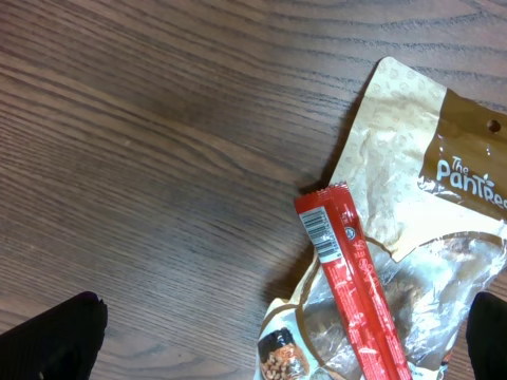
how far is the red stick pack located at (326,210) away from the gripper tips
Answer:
112mm
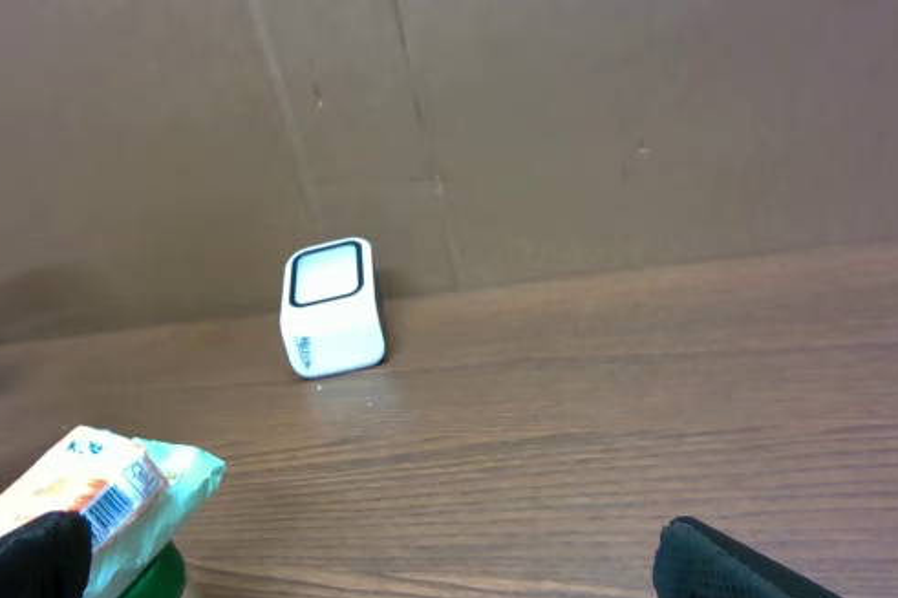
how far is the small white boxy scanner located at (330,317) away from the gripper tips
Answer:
440mm
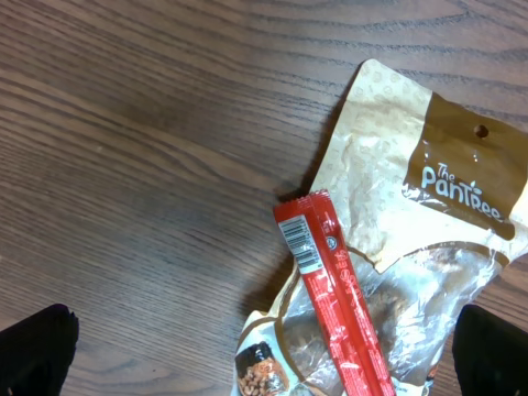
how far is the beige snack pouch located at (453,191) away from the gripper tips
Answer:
148mm
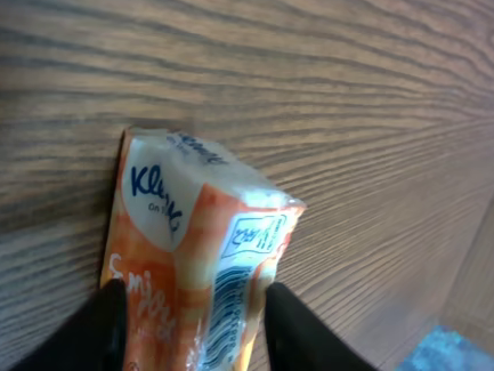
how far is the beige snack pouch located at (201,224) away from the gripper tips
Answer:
26mm
